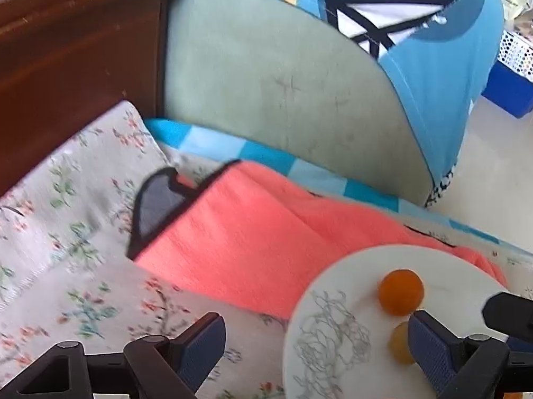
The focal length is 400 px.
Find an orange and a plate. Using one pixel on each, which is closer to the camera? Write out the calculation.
Orange: pixel (401, 289), depth ≈ 25.5 cm
Plate: pixel (339, 368), depth ≈ 22.8 cm
Comparison: 22.8 < 25.5
Closer to the camera: plate
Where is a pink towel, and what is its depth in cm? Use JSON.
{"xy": [251, 244], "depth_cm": 26.3}
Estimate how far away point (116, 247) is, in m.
0.266
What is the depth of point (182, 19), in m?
0.351
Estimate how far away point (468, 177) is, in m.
1.087
